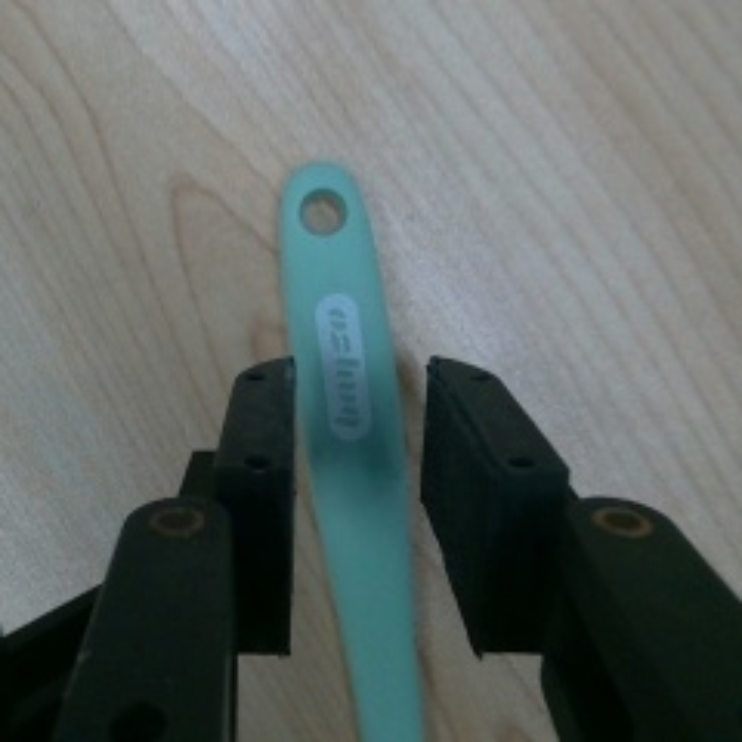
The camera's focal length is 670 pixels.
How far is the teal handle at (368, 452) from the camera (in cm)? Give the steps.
Actual size ~ 1.4 cm
Edge pixels: (309, 459), (404, 448)
Apparent size = sqrt((404 - 309)**2 + (459 - 448)**2) = 96 px
Depth = focal length * actual size / apparent size = 670 * 1.4 / 96 = 9.8 cm
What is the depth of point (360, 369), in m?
0.095
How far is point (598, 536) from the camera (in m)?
0.066
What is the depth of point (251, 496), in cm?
7.3
